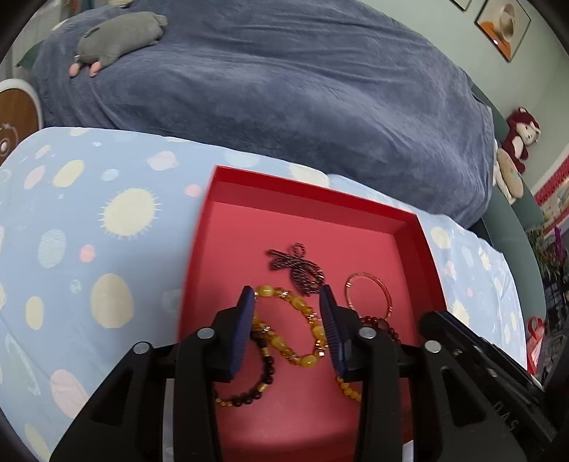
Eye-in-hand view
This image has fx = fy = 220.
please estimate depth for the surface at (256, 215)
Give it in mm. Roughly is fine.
227
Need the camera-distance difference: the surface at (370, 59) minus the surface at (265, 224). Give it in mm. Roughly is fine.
509
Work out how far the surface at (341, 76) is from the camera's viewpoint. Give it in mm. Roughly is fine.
747
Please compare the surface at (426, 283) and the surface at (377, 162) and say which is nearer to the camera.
surface at (426, 283)
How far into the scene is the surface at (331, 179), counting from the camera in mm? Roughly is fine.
309
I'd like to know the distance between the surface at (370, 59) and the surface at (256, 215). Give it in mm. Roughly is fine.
1011
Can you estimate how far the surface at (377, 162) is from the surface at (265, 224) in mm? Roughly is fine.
627
